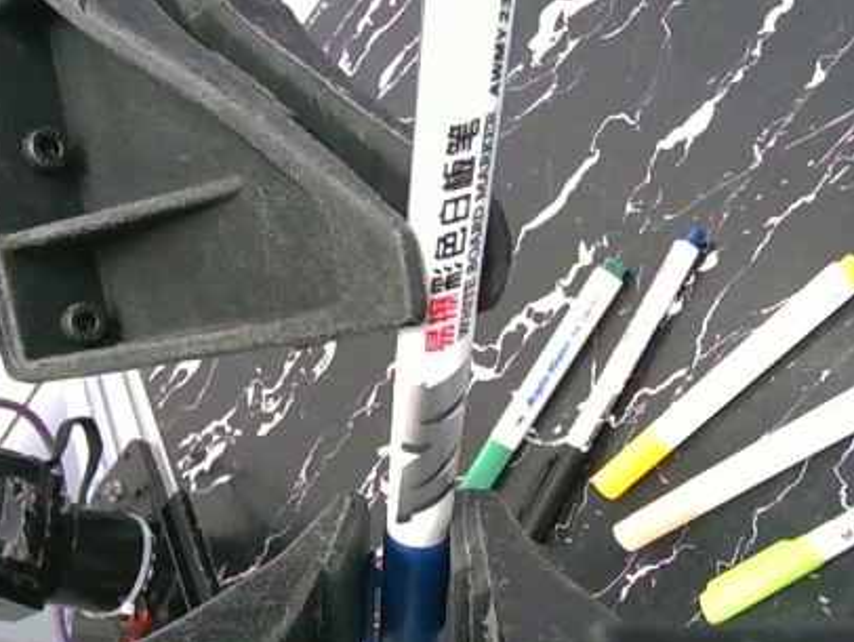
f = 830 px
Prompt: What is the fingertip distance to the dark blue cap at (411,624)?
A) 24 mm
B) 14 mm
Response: A

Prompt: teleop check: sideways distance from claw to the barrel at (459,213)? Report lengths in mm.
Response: right 9 mm

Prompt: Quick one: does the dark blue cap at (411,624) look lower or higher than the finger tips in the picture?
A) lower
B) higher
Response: A

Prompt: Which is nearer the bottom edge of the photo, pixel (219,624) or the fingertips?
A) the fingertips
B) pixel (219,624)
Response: B

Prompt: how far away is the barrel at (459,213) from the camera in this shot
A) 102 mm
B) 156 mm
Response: A

